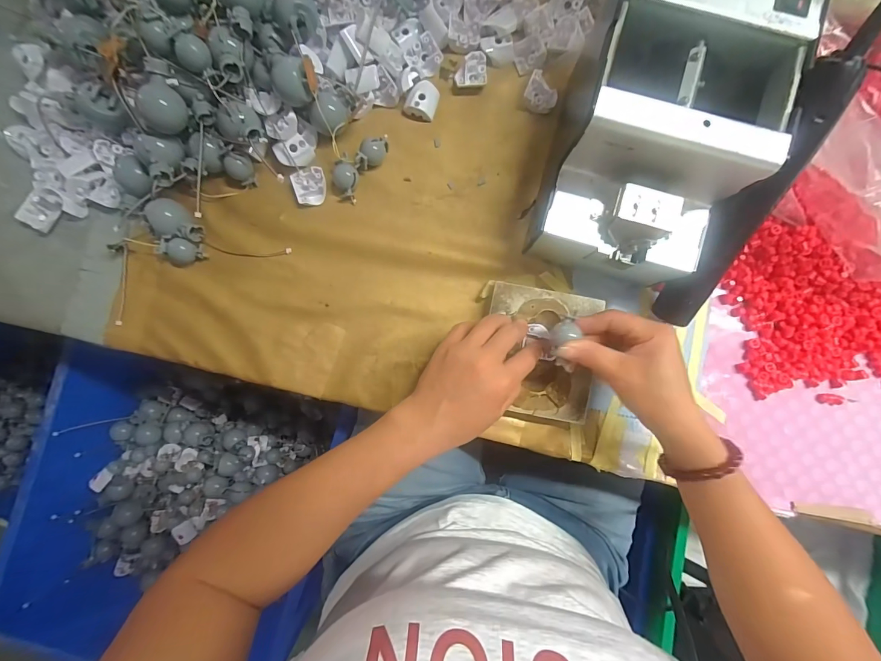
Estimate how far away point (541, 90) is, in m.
0.373
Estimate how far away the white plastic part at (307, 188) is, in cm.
37.5
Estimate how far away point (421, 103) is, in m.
0.377
